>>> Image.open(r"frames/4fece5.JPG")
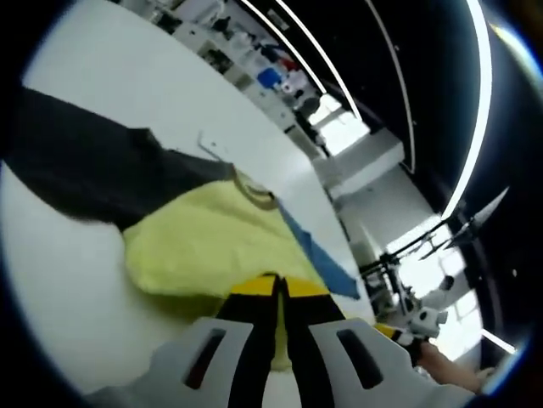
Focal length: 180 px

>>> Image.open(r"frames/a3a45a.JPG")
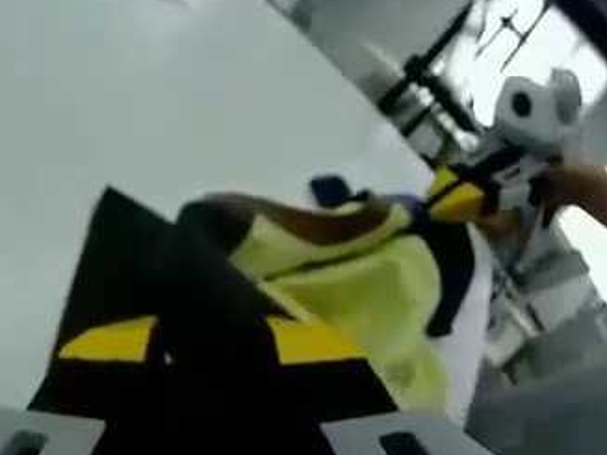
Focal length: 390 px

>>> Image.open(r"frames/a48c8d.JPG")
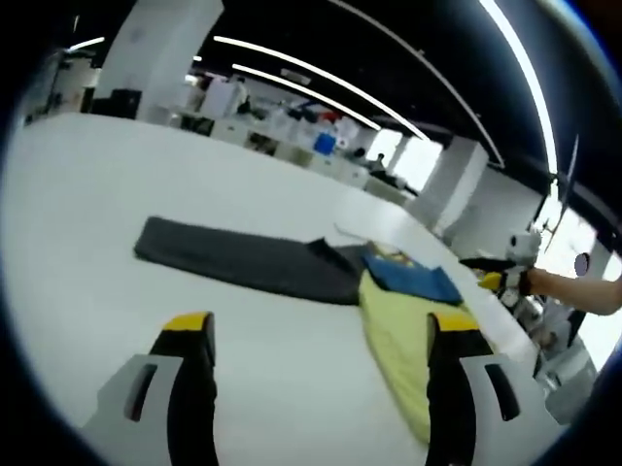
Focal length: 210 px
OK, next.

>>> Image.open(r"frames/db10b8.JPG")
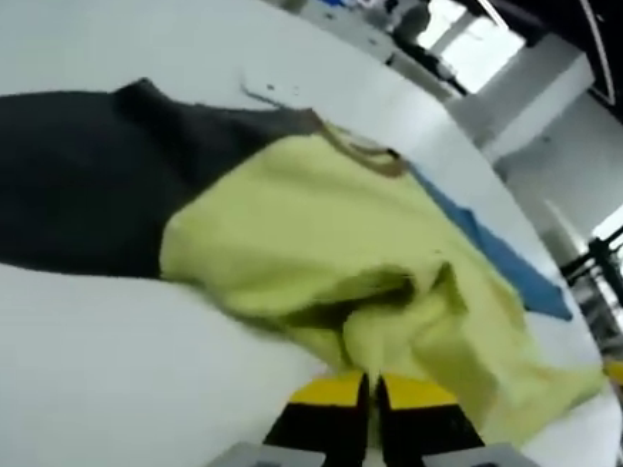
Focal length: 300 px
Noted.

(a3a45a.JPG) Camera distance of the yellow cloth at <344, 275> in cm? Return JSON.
{"estimate_cm": 21.1}
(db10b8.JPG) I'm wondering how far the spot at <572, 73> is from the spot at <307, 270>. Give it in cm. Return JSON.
{"estimate_cm": 466.9}
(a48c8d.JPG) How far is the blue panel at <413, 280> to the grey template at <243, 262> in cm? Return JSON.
{"estimate_cm": 34.8}
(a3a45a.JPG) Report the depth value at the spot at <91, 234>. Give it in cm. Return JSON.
{"estimate_cm": 15.5}
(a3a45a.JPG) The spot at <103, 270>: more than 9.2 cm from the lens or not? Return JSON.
{"estimate": true}
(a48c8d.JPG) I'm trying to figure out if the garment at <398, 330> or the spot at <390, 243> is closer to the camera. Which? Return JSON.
{"estimate": "garment at <398, 330>"}
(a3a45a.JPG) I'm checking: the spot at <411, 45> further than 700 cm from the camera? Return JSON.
{"estimate": false}
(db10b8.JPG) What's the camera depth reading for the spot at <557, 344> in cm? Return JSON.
{"estimate_cm": 29.6}
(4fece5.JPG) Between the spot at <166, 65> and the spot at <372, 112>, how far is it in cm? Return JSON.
{"estimate_cm": 541.6}
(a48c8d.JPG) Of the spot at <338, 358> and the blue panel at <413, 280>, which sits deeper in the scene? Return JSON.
{"estimate": "blue panel at <413, 280>"}
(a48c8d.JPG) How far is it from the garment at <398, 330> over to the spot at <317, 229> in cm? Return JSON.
{"estimate_cm": 26.4}
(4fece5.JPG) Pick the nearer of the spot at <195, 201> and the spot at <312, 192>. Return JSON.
{"estimate": "spot at <195, 201>"}
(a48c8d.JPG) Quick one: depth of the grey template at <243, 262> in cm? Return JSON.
{"estimate_cm": 24.9}
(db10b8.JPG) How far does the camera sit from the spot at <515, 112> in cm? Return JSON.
{"estimate_cm": 312.5}
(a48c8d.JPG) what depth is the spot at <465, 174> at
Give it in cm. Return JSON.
{"estimate_cm": 344.3}
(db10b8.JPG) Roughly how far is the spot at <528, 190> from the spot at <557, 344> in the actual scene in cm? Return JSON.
{"estimate_cm": 464.8}
